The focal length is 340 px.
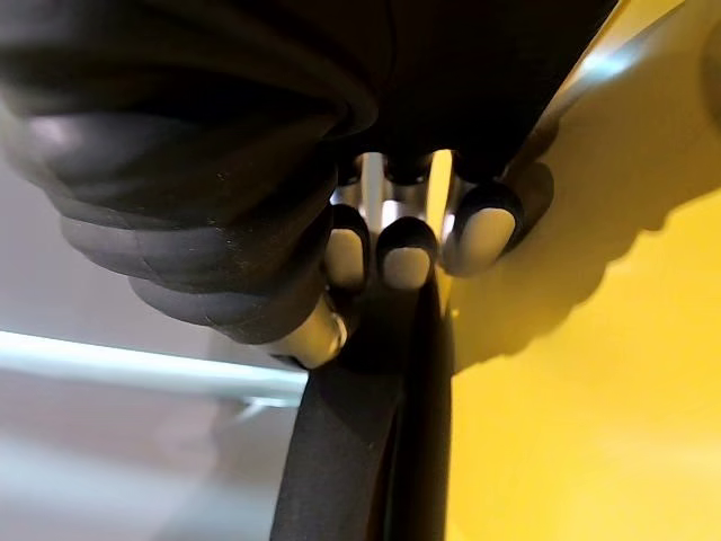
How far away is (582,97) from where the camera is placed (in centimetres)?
9.6

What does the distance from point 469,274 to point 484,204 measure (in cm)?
2.8

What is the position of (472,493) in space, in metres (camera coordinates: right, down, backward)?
(0.035, 0.061, -0.099)

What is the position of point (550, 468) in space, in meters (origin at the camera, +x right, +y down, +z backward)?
(0.045, 0.041, -0.077)

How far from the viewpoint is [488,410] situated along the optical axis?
0.335ft

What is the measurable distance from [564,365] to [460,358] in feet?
0.142

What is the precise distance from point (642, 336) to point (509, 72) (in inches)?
2.26

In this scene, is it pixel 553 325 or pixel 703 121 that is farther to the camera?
pixel 553 325

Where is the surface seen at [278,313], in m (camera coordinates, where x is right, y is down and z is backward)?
(-0.017, 0.007, -0.077)

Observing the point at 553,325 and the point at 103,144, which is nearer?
the point at 103,144

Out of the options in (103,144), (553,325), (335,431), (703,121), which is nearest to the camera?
(103,144)

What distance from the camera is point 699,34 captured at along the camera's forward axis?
0.223 feet

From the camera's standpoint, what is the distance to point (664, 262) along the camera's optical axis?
0.065 m

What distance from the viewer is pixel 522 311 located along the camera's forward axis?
9.8cm

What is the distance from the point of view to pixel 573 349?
0.079 metres

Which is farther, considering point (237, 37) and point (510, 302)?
point (510, 302)

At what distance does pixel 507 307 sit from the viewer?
4.12 inches

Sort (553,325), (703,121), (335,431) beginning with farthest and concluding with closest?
(335,431) > (553,325) > (703,121)

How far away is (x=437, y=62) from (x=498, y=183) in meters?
0.047

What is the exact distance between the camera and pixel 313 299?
9.1 centimetres

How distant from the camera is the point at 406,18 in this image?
56 mm

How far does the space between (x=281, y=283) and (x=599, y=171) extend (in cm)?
8.2
